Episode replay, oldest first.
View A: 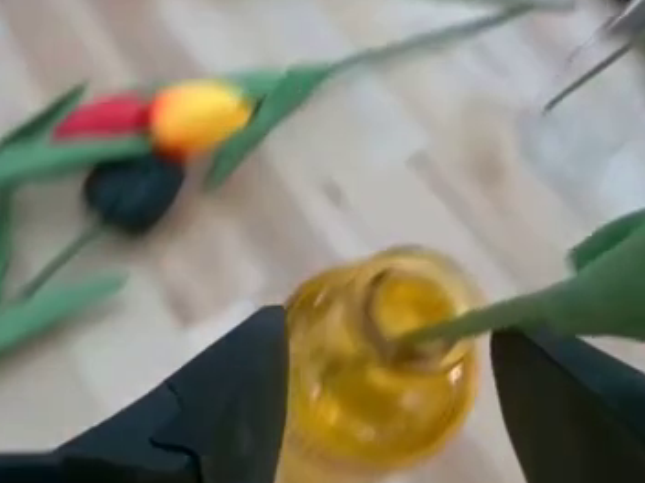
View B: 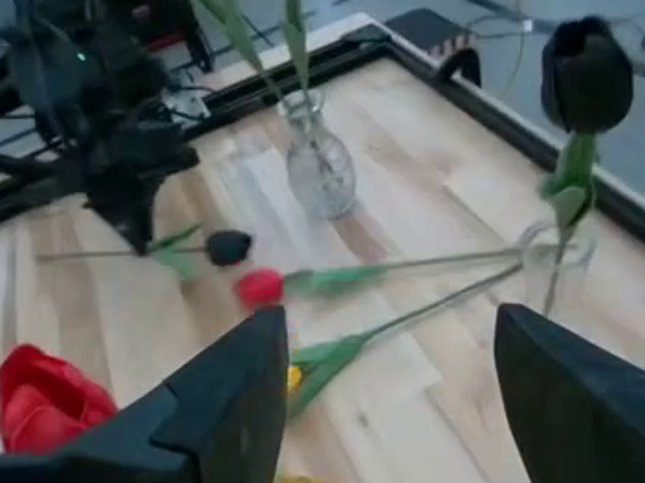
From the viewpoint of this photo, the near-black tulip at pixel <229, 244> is 0.655 m away.
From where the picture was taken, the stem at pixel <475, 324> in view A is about 0.108 m away.
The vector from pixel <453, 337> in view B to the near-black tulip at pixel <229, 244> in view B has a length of 0.269 m.
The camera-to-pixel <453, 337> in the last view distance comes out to 0.516 m.
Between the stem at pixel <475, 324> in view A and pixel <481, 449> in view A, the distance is 0.179 m.
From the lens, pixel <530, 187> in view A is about 0.343 m away.
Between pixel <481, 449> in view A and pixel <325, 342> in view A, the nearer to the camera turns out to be pixel <325, 342> in view A.
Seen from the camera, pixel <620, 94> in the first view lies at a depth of 0.309 m.
